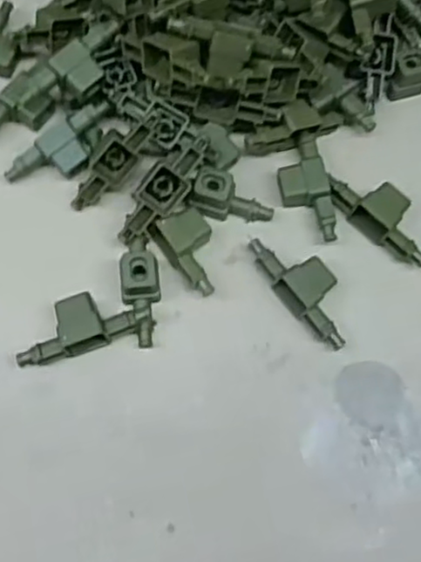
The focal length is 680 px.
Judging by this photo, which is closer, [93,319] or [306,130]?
[93,319]

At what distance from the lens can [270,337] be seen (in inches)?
14.25

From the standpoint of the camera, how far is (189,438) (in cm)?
34.4

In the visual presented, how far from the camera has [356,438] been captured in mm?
353

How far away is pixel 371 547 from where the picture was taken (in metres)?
0.339

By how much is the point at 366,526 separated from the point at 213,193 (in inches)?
6.98

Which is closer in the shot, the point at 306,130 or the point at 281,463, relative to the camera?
the point at 281,463

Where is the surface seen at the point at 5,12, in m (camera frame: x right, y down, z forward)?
(-0.123, -0.161, 0.392)

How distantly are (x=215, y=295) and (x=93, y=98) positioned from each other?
128 millimetres

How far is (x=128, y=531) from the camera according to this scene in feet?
1.091

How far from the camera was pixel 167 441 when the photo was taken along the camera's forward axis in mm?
344

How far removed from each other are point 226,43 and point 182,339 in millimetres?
155

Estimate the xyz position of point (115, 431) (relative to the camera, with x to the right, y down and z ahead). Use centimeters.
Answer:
(-4.7, 7.4, 34.2)

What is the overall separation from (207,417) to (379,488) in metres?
0.090

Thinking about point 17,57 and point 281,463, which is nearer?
point 281,463

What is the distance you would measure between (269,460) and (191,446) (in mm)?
39

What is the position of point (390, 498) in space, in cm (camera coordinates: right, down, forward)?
(8.7, 10.5, 34.8)

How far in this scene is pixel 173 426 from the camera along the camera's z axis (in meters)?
0.345

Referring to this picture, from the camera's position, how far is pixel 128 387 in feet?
1.135

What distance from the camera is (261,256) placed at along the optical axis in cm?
36.0

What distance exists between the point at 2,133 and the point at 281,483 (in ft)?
0.787
